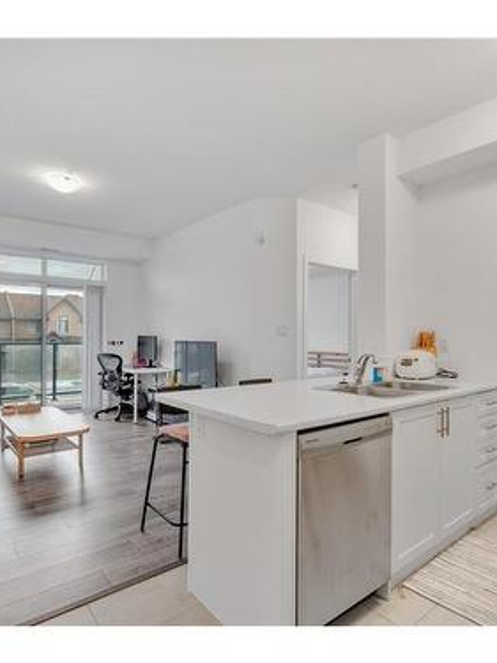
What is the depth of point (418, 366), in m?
2.736
